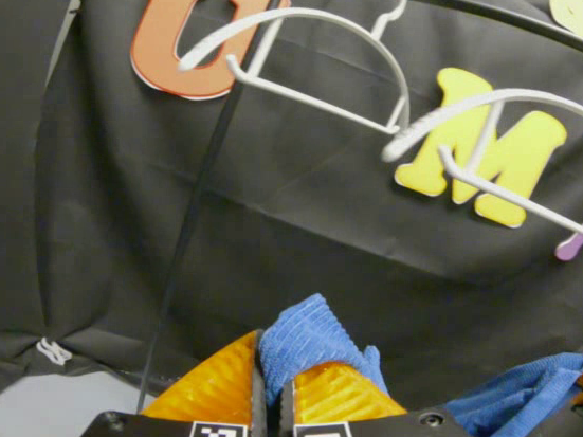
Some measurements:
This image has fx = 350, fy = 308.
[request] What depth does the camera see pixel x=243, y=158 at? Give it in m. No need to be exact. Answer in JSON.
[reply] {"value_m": 0.61}
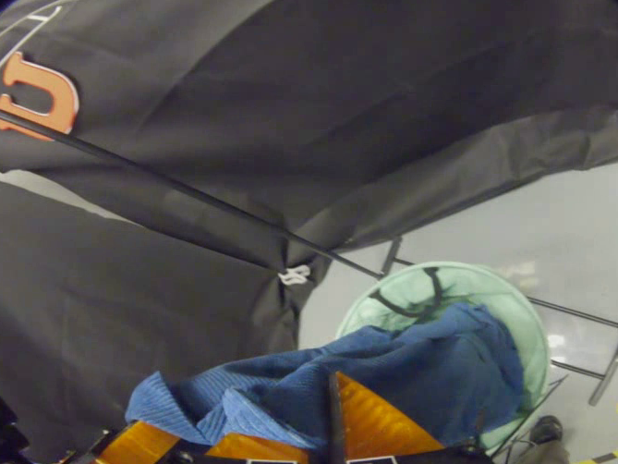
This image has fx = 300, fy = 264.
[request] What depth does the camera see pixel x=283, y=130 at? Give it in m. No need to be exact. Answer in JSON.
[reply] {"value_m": 0.66}
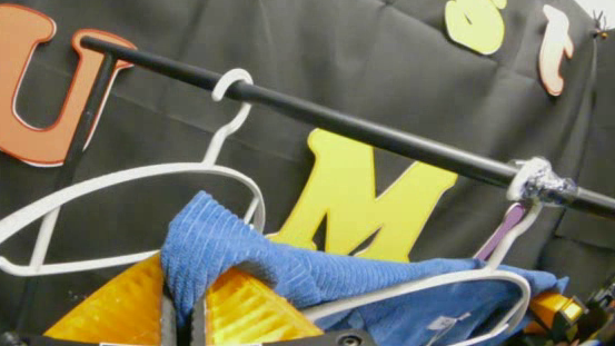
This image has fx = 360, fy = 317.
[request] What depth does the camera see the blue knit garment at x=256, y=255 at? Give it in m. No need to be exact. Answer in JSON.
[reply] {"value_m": 0.13}
